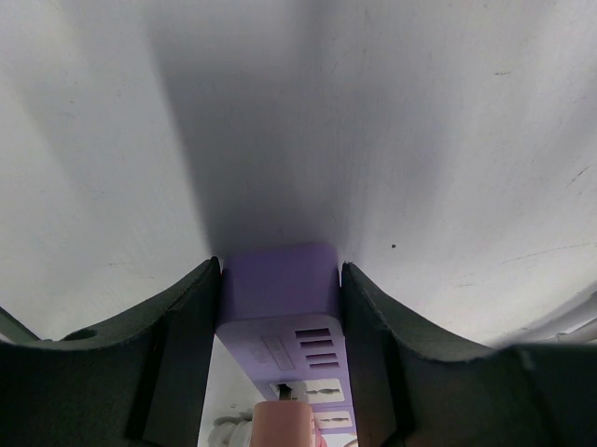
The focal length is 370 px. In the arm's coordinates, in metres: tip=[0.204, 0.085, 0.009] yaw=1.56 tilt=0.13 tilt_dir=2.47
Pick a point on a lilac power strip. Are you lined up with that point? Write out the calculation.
Lilac power strip: at (278, 323)
Spot straight below the gripper: (282, 269)
Error right in the image ≈ -0.002 m
Error up in the image ≈ 0.001 m
Image right, in the arm's axes = (cos(yaw), sin(yaw)) = (cos(1.56), sin(1.56)) = (0.011, 1.000)
Image up, in the arm's axes = (-sin(yaw), cos(yaw)) = (-1.000, 0.011)
Move = error right × image right + error up × image up = -0.002 × (0.011, 1.000) + 0.001 × (-1.000, 0.011) = (-0.001, -0.002) m
Goal = tip + move = (0.204, 0.085) + (-0.001, -0.002) = (0.203, 0.083) m
Length of the move = √((-0.001)² + (-0.002)²) = 0.002 m
Lined up (within 0.02 m)? 0.002 < 0.02, so yes
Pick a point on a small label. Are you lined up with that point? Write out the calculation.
Small label: at (274, 345)
Spot straight below the gripper: (282, 269)
Error right in the image ≈ -0.004 m
Error up in the image ≈ -0.015 m
Image right, in the arm's axes = (cos(yaw), sin(yaw)) = (cos(1.56), sin(1.56)) = (0.011, 1.000)
Image up, in the arm's axes = (-sin(yaw), cos(yaw)) = (-1.000, 0.011)
Move = error right × image right + error up × image up = -0.004 × (0.011, 1.000) + (-0.015) × (-1.000, 0.011) = (0.015, -0.004) m
Goal = tip + move = (0.204, 0.085) + (0.015, -0.004) = (0.219, 0.081) m
Length of the move = √(0.015² + (-0.004)²) = 0.016 m
Lined up (within 0.02 m)? 0.016 < 0.02, so yes
